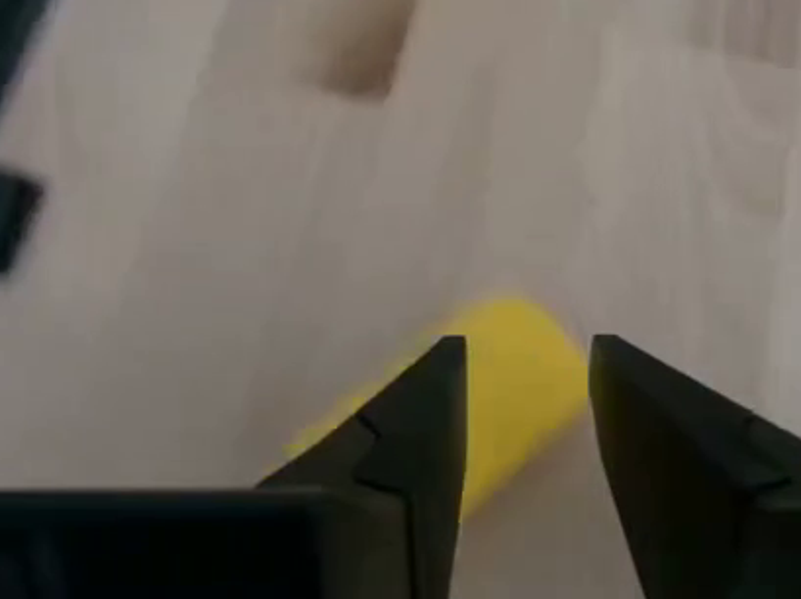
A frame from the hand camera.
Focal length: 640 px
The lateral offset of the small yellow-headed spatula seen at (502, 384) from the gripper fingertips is 0.3 centimeters to the left.
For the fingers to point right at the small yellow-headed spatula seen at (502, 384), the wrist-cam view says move down.
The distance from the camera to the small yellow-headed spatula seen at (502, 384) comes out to 13.0 centimeters.
